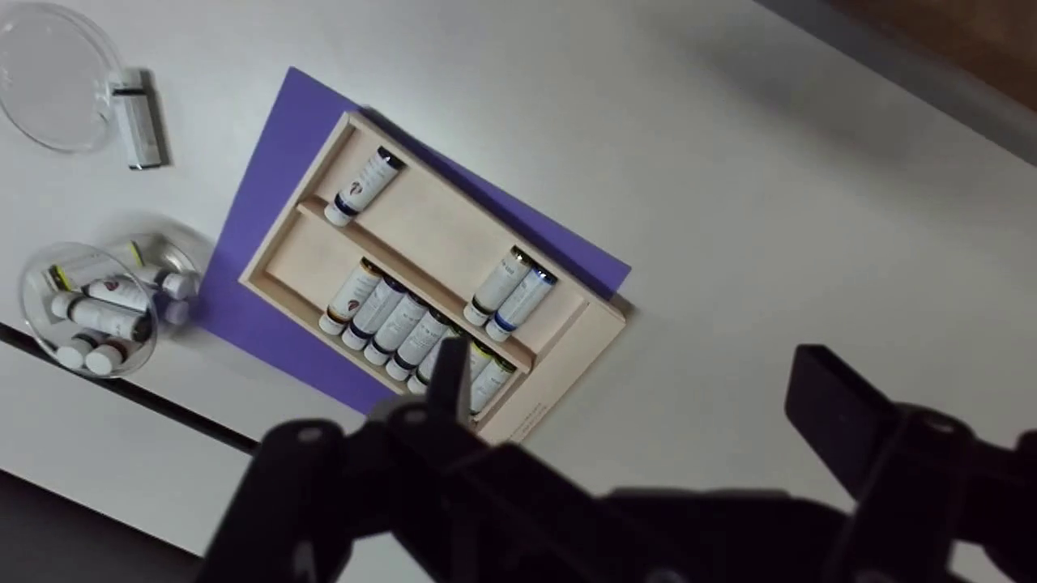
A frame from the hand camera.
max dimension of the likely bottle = 7.9 centimeters.
